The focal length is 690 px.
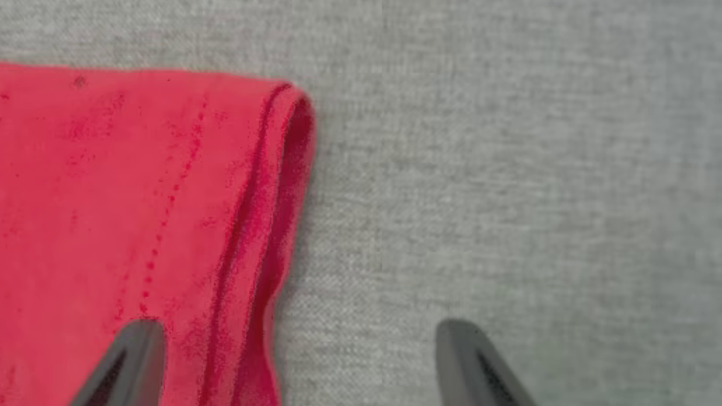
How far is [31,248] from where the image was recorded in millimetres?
135

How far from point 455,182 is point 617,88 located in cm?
3.6

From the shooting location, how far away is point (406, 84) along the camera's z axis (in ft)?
0.48

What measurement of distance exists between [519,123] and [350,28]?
4.0 centimetres

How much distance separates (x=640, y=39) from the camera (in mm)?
147

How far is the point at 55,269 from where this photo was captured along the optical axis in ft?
0.43

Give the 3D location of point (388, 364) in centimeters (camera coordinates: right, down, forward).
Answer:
(0.5, 3.1, 13.3)

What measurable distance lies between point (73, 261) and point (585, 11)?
0.11 m

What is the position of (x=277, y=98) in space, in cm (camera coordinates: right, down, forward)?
(-1.6, -2.0, 13.6)

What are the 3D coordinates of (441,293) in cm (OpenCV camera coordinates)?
(1.5, 1.8, 13.6)

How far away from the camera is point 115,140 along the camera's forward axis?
0.14 metres

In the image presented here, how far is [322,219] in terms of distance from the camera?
14.0 centimetres

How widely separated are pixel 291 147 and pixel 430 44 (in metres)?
0.04

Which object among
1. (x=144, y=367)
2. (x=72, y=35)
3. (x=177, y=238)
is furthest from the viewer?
(x=72, y=35)

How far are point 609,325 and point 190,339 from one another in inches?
3.09

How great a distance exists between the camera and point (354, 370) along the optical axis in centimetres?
13.3

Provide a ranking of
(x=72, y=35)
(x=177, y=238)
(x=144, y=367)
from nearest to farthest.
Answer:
(x=144, y=367) < (x=177, y=238) < (x=72, y=35)

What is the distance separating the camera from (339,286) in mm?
137

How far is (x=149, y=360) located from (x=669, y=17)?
4.73 inches

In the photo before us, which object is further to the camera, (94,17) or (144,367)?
(94,17)

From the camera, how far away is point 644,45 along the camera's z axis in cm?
14.6

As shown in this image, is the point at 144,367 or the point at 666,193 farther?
the point at 666,193
